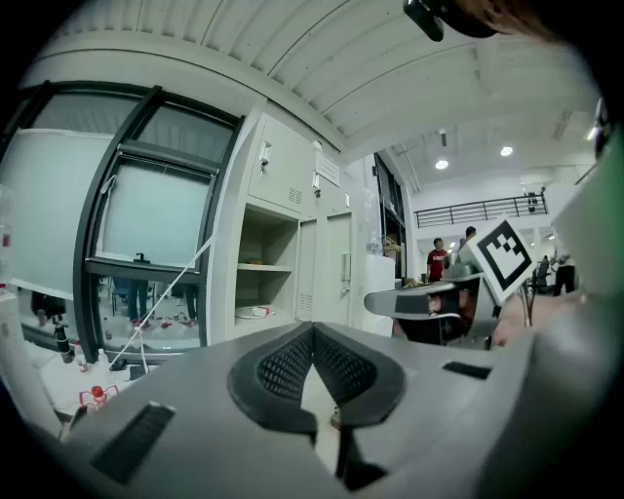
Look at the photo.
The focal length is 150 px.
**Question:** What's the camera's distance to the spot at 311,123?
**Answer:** approx. 141.9 cm

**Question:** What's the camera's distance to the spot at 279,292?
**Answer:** approx. 72.2 cm

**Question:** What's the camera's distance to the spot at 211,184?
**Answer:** approx. 99.7 cm

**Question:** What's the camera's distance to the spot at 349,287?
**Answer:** approx. 46.1 cm

